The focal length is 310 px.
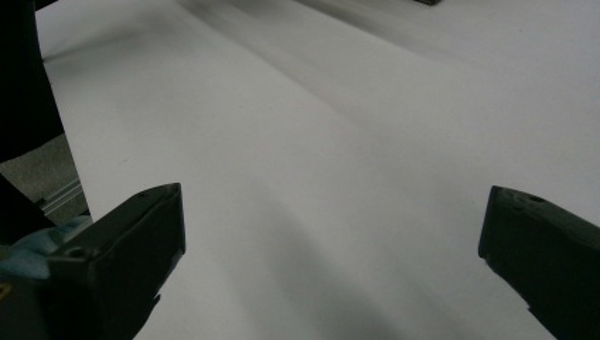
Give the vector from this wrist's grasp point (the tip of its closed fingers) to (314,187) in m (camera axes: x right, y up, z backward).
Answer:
(-0.001, -0.003, -0.055)

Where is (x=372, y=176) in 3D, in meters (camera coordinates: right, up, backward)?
(0.038, -0.004, -0.162)

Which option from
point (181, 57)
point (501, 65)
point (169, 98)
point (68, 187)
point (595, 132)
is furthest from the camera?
point (68, 187)

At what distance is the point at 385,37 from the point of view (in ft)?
0.727

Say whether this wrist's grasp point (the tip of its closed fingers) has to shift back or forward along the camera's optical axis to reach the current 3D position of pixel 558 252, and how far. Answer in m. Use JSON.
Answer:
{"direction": "back", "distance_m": 0.050}

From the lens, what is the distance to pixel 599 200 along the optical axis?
0.421ft

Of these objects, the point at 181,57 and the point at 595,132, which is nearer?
the point at 595,132

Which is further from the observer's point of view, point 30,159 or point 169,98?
point 30,159

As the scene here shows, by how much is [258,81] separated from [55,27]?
0.347 meters

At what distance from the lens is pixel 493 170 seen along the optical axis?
5.78 inches

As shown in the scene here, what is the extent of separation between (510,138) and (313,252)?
11.4cm

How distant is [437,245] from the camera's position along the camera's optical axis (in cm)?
13.5

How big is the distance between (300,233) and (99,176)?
0.156m

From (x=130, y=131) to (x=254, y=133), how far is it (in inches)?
4.16

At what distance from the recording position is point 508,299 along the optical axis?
117mm

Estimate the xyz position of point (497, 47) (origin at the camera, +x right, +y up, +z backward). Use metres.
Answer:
(0.123, 0.076, -0.190)

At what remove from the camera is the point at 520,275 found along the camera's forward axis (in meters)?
0.074

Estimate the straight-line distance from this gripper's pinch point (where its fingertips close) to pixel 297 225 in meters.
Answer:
0.051

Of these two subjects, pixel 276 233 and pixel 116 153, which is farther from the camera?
pixel 116 153

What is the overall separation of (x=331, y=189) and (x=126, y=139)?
0.166 metres

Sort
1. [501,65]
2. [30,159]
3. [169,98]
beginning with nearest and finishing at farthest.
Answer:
1. [501,65]
2. [169,98]
3. [30,159]

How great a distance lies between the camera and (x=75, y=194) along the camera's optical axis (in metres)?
0.920

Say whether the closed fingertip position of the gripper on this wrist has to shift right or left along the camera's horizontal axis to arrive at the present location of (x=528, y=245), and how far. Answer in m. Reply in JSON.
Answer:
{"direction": "right", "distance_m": 0.043}

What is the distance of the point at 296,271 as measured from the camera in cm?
14.4

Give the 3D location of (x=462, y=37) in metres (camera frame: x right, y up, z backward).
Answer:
(0.108, 0.087, -0.202)

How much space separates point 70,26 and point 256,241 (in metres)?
0.414

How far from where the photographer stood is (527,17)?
0.198m
